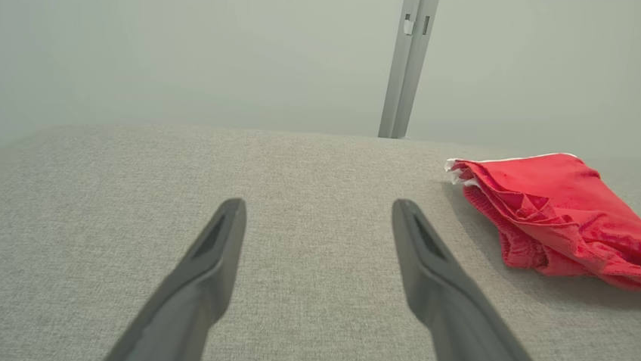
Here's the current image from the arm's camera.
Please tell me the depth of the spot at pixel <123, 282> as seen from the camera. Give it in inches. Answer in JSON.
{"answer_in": 9.6}
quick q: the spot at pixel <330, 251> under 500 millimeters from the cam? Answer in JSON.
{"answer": true}
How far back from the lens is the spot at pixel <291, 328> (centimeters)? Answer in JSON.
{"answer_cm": 23.0}
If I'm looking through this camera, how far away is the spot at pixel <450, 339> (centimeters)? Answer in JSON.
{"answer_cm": 7.2}
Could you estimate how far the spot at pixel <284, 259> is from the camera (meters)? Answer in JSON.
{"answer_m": 0.278}
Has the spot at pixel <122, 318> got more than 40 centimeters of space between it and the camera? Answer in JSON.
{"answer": false}
